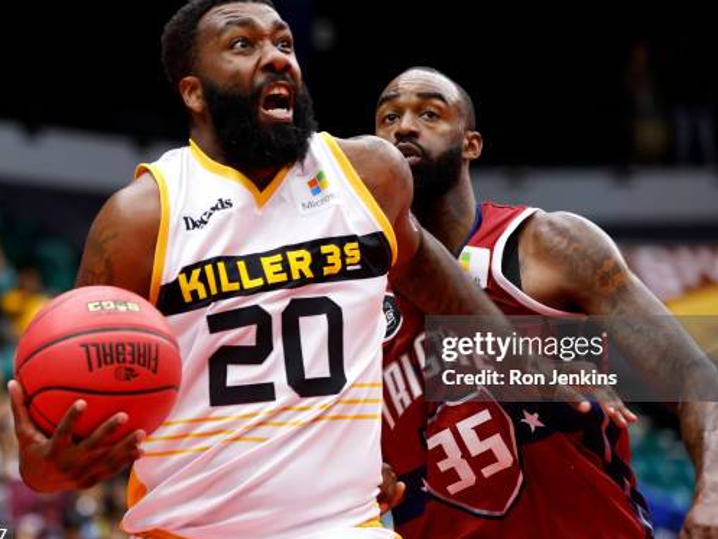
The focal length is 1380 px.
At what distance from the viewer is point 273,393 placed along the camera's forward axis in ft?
11.7

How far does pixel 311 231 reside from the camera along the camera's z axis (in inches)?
146

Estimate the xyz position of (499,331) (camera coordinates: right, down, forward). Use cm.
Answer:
(46, 20, 452)

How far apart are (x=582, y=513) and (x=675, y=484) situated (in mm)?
9362

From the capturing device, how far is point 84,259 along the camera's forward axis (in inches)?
143

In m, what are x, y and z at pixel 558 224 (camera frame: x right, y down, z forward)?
(0.69, -0.16, 4.78)

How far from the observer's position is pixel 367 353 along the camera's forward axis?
374cm

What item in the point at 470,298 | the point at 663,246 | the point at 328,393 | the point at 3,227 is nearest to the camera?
the point at 328,393

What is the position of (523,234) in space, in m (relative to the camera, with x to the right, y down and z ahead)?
(0.58, -0.12, 4.87)

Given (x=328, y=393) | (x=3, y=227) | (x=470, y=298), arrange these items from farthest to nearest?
(x=3, y=227) > (x=470, y=298) > (x=328, y=393)

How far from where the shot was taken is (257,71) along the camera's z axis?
12.6 ft

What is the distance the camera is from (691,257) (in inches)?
668

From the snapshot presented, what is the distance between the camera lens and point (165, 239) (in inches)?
142

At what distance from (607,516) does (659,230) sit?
43.9ft

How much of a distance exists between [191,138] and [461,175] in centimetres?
146

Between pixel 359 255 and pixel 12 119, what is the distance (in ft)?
41.8

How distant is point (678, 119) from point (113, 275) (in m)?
15.8

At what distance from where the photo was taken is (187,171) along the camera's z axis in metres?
3.80

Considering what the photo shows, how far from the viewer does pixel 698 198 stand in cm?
1787

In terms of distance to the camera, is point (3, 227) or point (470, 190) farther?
point (3, 227)

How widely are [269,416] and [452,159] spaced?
1.91 meters

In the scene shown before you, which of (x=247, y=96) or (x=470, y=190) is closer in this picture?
(x=247, y=96)

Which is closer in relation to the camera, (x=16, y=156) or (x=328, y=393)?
(x=328, y=393)
